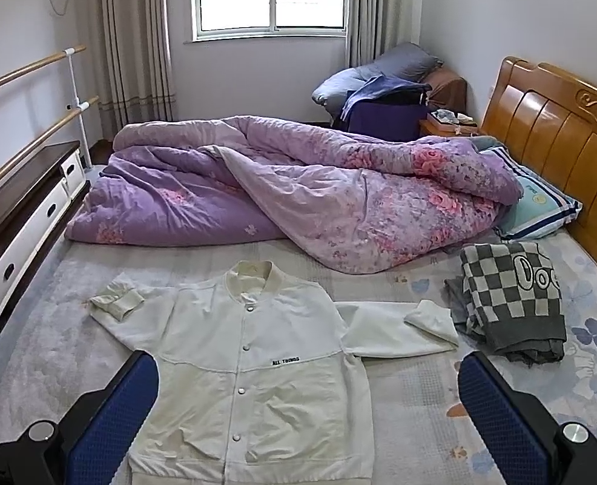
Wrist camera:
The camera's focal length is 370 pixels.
how much further is pixel (377,147) than pixel (53,318) from the cam
I need it in m.
Answer:
0.48 metres
how much further is pixel (169,74) than pixel (567,207) from the cam
I need it in m.
Answer:
1.93 metres
how much further is pixel (470,48) than pixel (303,181) from the cam
I need it in m.
Answer:
0.92 metres
Distance, pixel (567,207) to pixel (169,74)? I need it in m.
Answer:
3.40 metres
What distance separates pixel (327,5) from the camera? I need it in m.
Answer:
3.04 metres
